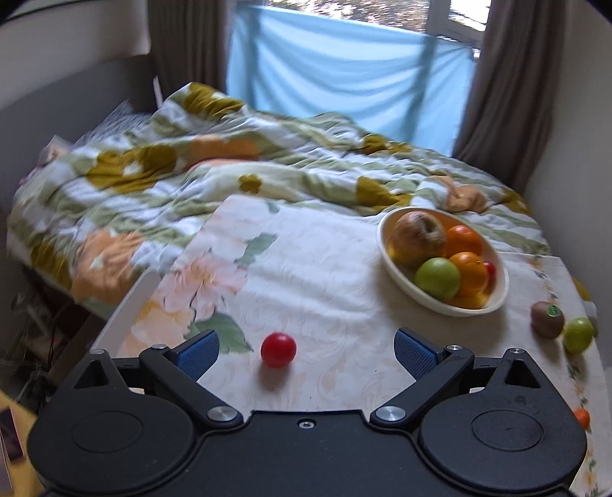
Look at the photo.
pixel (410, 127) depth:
1.3 m
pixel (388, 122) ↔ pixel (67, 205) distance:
1.5 m
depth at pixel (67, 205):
0.6 m
